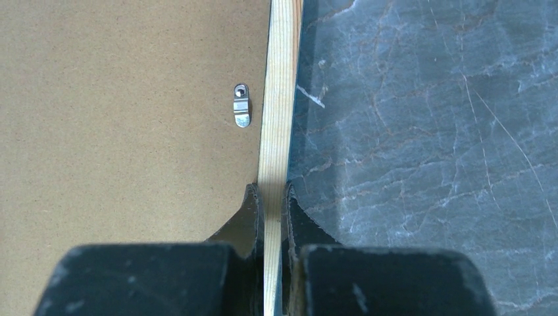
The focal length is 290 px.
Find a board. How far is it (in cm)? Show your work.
Pixel: (279, 32)
Endpoints: (259, 156), (288, 158)
Apparent span = sqrt((288 - 259)^2 + (158 - 156)^2) = 29 px
Real span ≈ 1.5 cm
Depth = focal length * real span / apparent span = 290 * 1.5 / 29 = 15.0 cm
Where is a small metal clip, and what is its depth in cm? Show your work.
Pixel: (241, 108)
Endpoints: (240, 83), (242, 127)
Apparent span = sqrt((242 - 240)^2 + (127 - 83)^2) = 44 px
Real span ≈ 2.3 cm
Depth = focal length * real span / apparent span = 290 * 2.3 / 44 = 15.2 cm
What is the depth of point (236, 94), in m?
0.151
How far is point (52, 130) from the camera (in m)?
0.162
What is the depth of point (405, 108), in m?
0.153
